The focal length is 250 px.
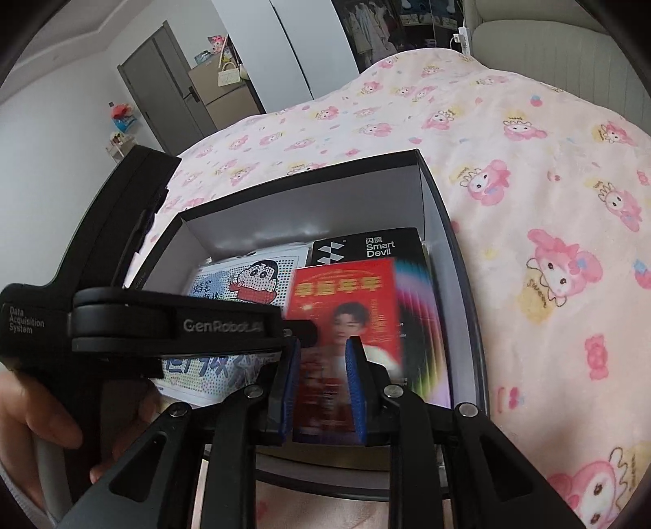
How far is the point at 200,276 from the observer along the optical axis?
0.963ft

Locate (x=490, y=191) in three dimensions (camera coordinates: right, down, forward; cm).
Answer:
(19.8, -10.1, 23.2)

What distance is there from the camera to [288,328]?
143mm

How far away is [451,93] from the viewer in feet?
1.286

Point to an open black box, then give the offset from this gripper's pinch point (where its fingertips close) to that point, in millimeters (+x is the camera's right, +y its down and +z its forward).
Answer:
[442, 228], offset (75, -68, 14)

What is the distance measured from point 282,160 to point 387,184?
15.25 inches

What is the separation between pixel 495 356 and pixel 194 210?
0.349 m

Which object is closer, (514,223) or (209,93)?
(514,223)

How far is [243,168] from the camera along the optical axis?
1.911 feet

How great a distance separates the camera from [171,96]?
1.818 m

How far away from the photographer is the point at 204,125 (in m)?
2.131

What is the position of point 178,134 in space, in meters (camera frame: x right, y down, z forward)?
(-1.667, -1.670, 2.218)

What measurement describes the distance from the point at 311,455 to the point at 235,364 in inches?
3.83

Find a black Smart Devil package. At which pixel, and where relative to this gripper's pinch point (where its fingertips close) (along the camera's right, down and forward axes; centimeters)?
(365,246), offset (3.9, -6.5, 9.7)

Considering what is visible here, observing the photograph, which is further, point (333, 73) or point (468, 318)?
point (333, 73)

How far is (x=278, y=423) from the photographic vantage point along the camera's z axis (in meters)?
0.068

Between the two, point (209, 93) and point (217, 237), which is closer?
point (217, 237)

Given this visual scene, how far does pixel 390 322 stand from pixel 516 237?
154 millimetres

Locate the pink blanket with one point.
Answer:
(528, 162)

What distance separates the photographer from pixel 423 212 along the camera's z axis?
0.235 m
